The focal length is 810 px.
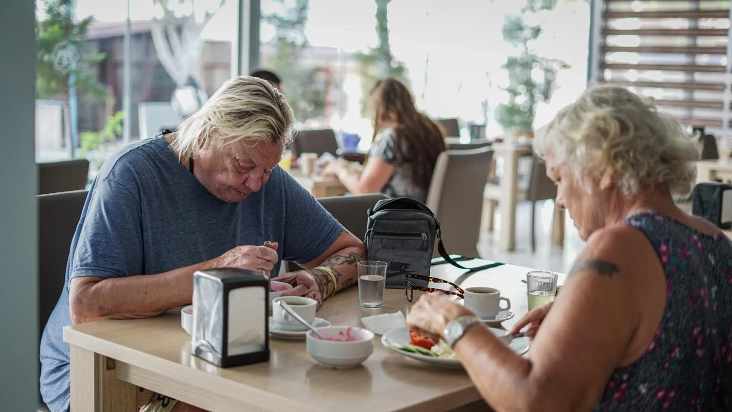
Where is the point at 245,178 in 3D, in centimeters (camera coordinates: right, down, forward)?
(-27, -6, 179)

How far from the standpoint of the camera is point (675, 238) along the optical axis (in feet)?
3.93

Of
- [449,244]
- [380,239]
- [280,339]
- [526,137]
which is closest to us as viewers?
[280,339]

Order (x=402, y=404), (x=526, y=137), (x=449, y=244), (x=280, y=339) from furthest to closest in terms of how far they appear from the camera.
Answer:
(x=526, y=137) > (x=449, y=244) > (x=280, y=339) > (x=402, y=404)

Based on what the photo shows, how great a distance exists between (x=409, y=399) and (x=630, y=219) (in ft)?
1.39

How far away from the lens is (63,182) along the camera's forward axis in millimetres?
2836

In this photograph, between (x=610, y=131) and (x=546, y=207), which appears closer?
(x=610, y=131)

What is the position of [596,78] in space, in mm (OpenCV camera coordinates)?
(2427, -1345, 8492)

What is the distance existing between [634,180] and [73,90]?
4363 millimetres

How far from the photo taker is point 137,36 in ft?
17.2

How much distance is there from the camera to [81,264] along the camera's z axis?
157cm

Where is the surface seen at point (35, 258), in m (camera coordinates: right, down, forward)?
(-0.47, 0.07, 1.14)

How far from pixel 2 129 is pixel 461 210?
9.04 ft

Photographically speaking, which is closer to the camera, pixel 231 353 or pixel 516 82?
pixel 231 353

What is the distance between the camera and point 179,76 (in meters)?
5.61

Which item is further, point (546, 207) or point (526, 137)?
point (546, 207)

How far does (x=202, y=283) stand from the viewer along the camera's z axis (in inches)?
51.3

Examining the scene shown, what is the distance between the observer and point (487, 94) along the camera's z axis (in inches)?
305

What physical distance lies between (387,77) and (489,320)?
241cm

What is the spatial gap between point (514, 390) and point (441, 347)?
286mm

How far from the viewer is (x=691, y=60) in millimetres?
7828

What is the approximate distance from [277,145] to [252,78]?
0.16 m

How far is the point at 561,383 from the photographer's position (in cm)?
108
